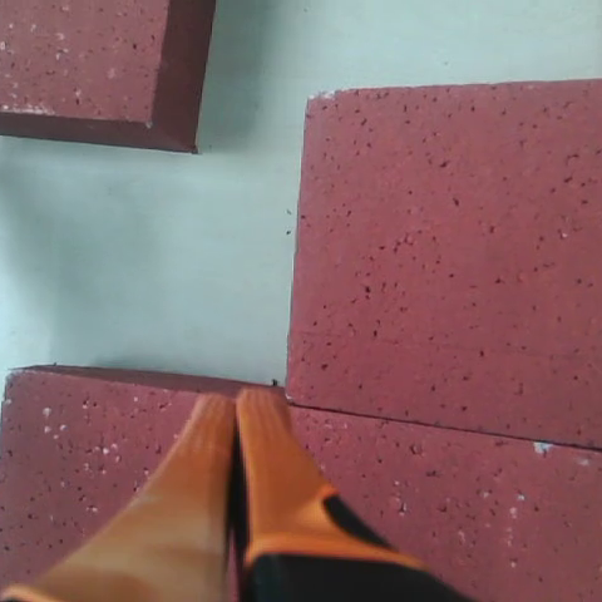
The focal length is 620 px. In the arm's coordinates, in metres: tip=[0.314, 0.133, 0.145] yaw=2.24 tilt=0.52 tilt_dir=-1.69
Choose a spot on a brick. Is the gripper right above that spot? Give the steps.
Brick: at (85, 72)
Where the gripper would land: (346, 365)
Error right in the image ≈ -0.104 m
Error up in the image ≈ 0.112 m
Image right, in the arm's axes = (cos(yaw), sin(yaw)) = (cos(2.24), sin(2.24)) = (-0.620, 0.784)
Image up, in the arm's axes = (-sin(yaw), cos(yaw)) = (-0.784, -0.620)
Move = error right × image right + error up × image up = -0.104 × (-0.620, 0.784) + 0.112 × (-0.784, -0.620) = (-0.023, -0.151) m
New position = tip + move = (0.314, 0.133) + (-0.023, -0.151) = (0.291, -0.018) m
Distance to move = √((-0.023)² + (-0.151)²) = 0.153 m
Lined up (within 0.02 m)? 0.153 ≥ 0.02, so no
